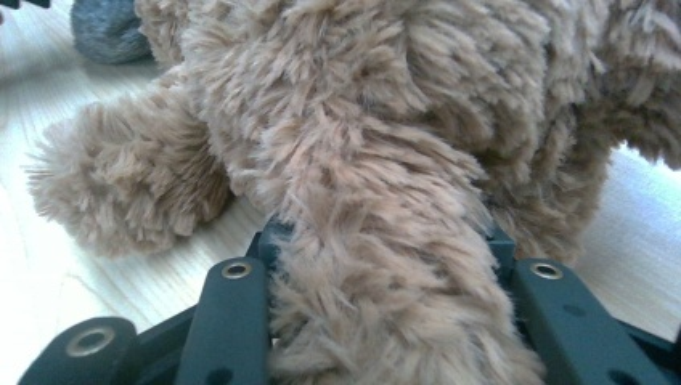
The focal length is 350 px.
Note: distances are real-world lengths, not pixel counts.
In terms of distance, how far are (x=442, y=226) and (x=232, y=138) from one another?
5.6 centimetres

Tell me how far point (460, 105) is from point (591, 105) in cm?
3.8

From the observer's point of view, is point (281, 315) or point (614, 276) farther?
point (614, 276)

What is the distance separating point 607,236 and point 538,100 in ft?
0.308

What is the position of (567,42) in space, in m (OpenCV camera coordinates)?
(0.046, -0.030, 0.070)

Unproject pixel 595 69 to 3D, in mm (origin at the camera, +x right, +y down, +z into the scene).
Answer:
(56, -27, 76)

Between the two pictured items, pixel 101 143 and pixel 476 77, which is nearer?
pixel 476 77

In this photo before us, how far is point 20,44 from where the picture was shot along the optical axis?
0.285 metres

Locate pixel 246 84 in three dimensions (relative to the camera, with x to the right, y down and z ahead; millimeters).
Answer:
(-22, -26, 82)

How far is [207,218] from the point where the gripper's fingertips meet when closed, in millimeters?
66

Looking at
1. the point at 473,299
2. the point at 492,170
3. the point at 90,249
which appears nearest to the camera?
the point at 473,299

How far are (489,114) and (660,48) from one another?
37 mm

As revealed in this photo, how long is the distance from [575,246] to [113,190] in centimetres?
14.2

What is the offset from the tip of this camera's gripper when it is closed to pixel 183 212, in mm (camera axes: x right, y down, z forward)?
(-65, 1, 13)

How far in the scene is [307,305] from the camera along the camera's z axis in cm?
6.5

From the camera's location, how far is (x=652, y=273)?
0.122 meters

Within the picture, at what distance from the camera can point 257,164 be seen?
82mm

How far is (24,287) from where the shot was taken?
13.8 cm

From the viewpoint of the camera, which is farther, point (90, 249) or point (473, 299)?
point (90, 249)

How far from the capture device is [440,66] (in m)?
0.068

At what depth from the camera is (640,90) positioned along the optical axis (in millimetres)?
77

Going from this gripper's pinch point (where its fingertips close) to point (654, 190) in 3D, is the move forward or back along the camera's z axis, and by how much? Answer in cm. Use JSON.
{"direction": "forward", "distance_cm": 3.1}

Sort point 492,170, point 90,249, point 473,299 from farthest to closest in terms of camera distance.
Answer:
point 90,249 > point 492,170 > point 473,299

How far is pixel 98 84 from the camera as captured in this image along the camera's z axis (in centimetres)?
23.4

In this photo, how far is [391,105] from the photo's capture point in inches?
2.82

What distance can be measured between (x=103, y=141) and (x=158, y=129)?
0.061 feet

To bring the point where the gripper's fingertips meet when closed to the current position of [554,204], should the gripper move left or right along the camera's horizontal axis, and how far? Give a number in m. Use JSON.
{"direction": "right", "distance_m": 0.050}
